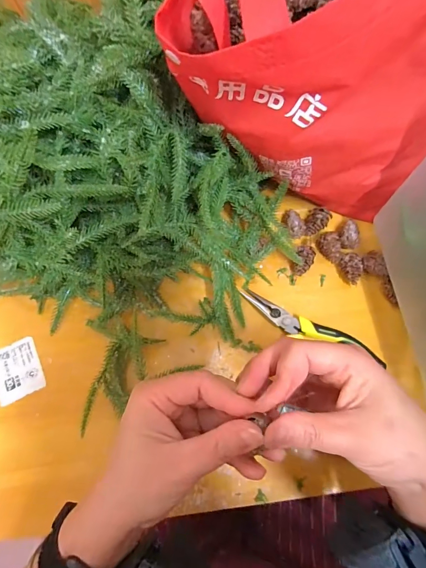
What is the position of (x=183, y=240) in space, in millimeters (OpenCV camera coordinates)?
(-29, -43, 352)

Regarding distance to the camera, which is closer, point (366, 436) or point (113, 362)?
point (366, 436)

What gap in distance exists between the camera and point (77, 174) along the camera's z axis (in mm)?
325

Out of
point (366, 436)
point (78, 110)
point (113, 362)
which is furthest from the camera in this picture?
point (113, 362)

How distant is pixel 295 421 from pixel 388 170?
27.1 centimetres

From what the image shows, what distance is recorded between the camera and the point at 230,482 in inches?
12.98

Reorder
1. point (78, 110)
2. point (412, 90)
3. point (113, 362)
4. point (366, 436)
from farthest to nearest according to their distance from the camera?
point (113, 362) → point (78, 110) → point (412, 90) → point (366, 436)

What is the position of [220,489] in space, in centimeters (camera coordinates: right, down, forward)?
(0.7, 19.3, 32.8)

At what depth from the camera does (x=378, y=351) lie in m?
0.356

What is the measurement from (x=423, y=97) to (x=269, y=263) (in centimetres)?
20.6

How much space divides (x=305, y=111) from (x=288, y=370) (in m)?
0.195

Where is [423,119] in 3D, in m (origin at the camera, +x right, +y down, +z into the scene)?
(0.189, -0.147, 0.310)

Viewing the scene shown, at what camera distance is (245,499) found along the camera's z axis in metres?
0.327

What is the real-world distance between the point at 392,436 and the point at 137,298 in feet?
0.861

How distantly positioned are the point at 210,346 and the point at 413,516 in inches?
8.59

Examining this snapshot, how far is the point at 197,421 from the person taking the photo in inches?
8.87

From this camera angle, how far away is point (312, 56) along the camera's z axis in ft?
0.703

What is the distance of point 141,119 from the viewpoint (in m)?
0.294

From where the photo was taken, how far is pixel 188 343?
0.373 metres

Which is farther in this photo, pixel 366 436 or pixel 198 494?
pixel 198 494

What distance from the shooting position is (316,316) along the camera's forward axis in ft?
1.227

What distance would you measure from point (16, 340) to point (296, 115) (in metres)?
0.364

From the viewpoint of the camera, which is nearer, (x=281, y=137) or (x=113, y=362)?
(x=281, y=137)
